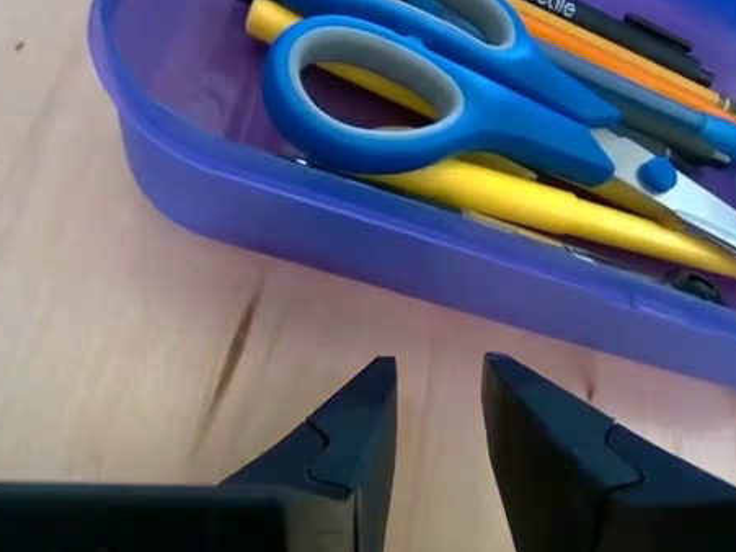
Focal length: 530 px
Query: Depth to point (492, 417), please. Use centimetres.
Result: Depth: 9.4 cm.
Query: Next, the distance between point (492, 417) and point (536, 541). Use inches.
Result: About 0.9 in apart.
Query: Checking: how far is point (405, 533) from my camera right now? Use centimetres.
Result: Point (405, 533) sits about 11.6 cm away.
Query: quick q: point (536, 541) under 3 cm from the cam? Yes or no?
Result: no
